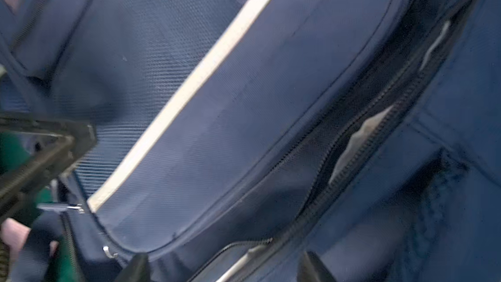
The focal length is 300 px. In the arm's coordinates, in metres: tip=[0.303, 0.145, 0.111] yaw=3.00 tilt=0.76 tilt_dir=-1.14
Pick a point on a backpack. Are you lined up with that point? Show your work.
Backpack: pixel (263, 9)
Where the gripper would land if lowered vertically: (261, 248)
Offset right in the picture ~ 0.002 m
Offset up in the picture ~ 0.106 m
Picture right, in the arm's axes = (cos(yaw), sin(yaw)) = (cos(3.00), sin(3.00)) = (-0.990, 0.141)
Picture up, in the arm's axes = (-sin(yaw), cos(yaw)) = (-0.141, -0.990)
Move = offset right * picture right + offset up * picture up = 0.002 * (-0.990, 0.141) + 0.106 * (-0.141, -0.990) = (-0.017, -0.105) m
New position = tip + move = (0.303, 0.145) + (-0.017, -0.105) = (0.286, 0.040) m
Length of the move = sqrt((-0.017)**2 + (-0.105)**2) = 0.106 m
Lined up (within 0.02 m)? 0.106 >= 0.02, so no
